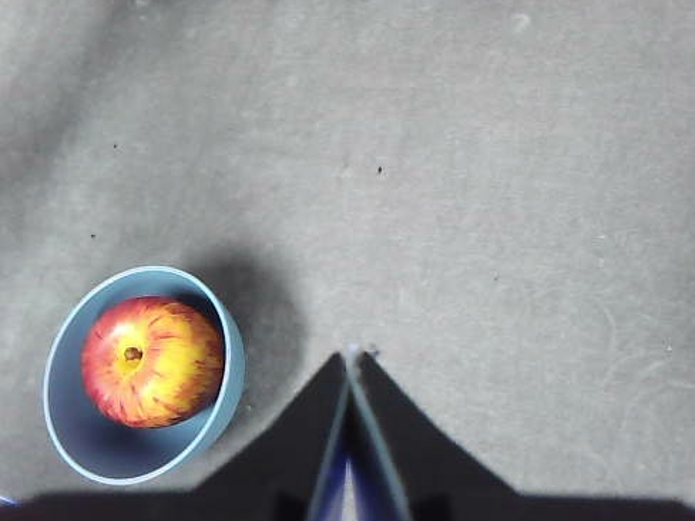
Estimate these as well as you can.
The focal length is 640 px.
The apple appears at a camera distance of 353 mm.
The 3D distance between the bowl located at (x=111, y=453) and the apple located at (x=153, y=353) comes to 71 mm.
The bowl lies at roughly 373 mm from the camera.
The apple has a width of 79 mm.
